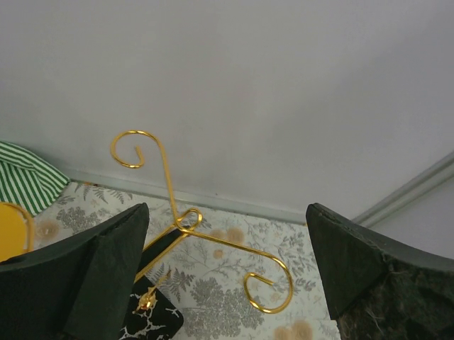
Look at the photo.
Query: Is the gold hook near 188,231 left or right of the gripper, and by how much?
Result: It's 4.1 centimeters left.
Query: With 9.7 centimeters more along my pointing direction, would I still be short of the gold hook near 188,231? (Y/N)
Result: N
